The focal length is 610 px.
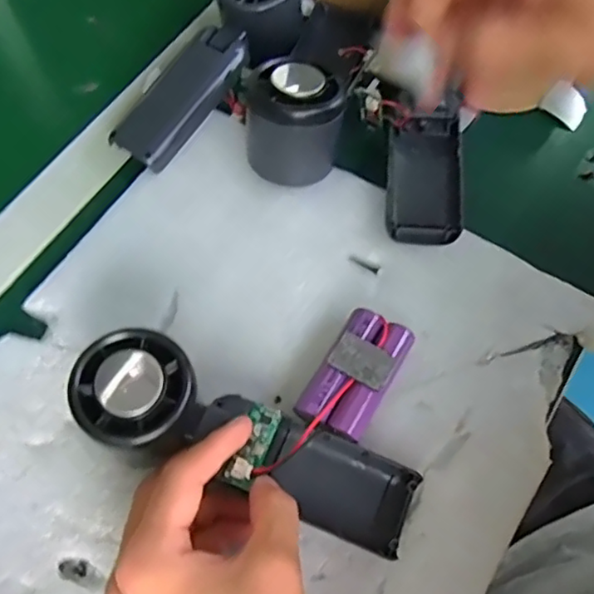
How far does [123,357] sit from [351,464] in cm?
11.9

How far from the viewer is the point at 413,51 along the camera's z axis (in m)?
0.278

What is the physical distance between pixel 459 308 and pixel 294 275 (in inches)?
3.74

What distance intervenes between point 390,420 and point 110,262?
181 millimetres

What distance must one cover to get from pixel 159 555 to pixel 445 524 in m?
0.139

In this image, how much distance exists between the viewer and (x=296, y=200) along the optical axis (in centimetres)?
36.8

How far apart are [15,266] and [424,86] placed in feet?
0.821

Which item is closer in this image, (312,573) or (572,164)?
(312,573)

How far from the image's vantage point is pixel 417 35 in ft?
0.894

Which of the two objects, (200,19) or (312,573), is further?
(200,19)

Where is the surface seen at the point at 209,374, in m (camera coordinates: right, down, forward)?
(-0.047, 0.042, 0.326)

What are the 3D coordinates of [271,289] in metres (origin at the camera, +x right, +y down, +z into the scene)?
(-0.015, -0.004, 0.347)

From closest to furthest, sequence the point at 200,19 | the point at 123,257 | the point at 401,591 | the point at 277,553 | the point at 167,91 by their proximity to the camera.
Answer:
the point at 277,553, the point at 401,591, the point at 123,257, the point at 167,91, the point at 200,19

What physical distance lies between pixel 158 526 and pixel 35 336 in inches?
6.15

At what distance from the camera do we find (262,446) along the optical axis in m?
0.280

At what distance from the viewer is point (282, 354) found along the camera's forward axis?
332 mm

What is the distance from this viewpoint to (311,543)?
285 millimetres

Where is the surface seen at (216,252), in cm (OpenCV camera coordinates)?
(-4.7, -2.5, 35.1)

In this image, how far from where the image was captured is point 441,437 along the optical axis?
0.998 ft

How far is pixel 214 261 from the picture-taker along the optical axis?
350 millimetres

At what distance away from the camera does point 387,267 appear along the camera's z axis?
35.7 cm

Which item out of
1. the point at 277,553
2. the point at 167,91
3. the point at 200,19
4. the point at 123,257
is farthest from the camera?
the point at 200,19

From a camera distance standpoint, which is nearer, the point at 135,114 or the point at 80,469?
the point at 80,469
